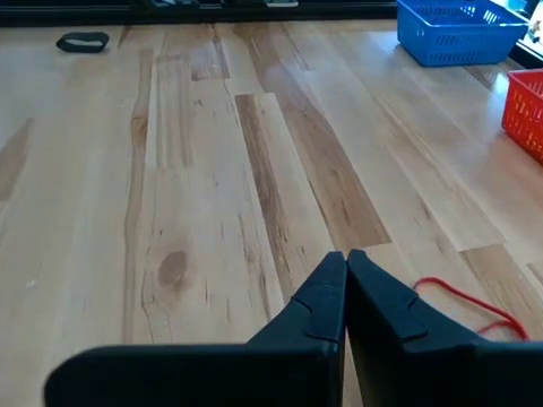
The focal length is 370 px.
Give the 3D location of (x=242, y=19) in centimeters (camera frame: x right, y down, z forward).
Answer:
(-4.3, -28.1, 57.0)

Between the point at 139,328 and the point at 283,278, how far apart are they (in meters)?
0.089

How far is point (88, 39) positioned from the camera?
0.482 m

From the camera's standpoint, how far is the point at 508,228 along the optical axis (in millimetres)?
268

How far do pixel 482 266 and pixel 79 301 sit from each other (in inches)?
10.39

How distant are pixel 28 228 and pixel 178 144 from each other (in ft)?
0.431

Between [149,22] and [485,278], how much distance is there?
21.64 inches

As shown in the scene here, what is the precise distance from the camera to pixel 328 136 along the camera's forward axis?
1.168 ft

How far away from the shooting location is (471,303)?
22.4 centimetres

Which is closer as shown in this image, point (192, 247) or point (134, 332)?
point (134, 332)

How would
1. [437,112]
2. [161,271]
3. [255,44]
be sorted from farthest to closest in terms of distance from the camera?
[255,44] → [437,112] → [161,271]

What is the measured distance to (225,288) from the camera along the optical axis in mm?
238

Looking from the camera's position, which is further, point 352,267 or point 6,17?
point 6,17

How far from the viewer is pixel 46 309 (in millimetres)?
230

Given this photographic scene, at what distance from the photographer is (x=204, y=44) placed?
0.508m

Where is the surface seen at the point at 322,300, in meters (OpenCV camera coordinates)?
(0.010, 0.019, 0.072)

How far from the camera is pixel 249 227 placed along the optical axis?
273mm
